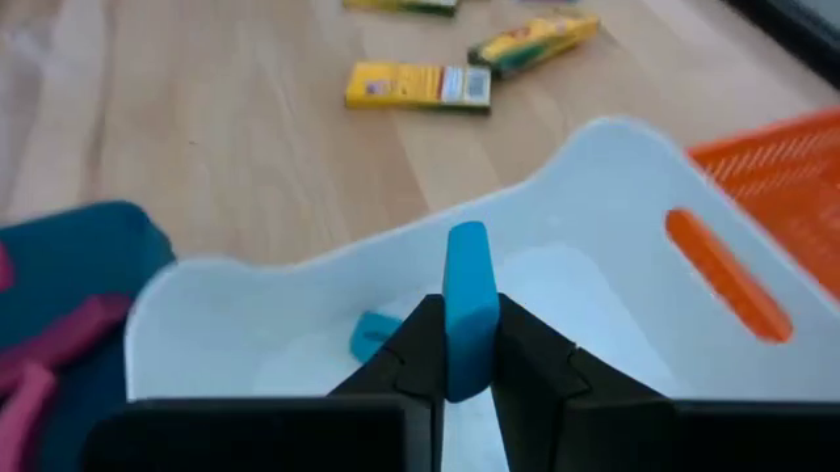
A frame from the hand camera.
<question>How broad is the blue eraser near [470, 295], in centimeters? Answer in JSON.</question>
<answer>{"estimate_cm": 1.1}</answer>
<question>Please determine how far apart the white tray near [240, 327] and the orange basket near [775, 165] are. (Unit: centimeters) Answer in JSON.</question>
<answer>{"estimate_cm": 26.7}</answer>
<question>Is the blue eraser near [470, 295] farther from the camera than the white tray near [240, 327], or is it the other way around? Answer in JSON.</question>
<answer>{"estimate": "white tray"}</answer>
